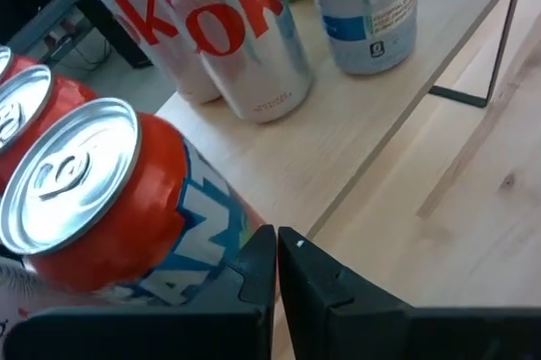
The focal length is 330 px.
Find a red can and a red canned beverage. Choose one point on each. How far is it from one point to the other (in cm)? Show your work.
Red can: pixel (35, 98), depth ≈ 13.5 cm
Red canned beverage: pixel (128, 221), depth ≈ 8.6 cm
Difference across the image ≈ 7.3 cm
Depth difference = 13.5 - 8.6 = 4.9 cm
Straight-line distance = √(difference across the image² + depth difference²) = √(7.3² + 4.9²) = 8.8 cm
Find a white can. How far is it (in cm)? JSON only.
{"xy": [144, 19], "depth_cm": 20.7}
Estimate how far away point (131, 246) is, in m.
0.09
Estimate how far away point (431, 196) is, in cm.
30.7
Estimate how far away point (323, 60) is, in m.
0.25
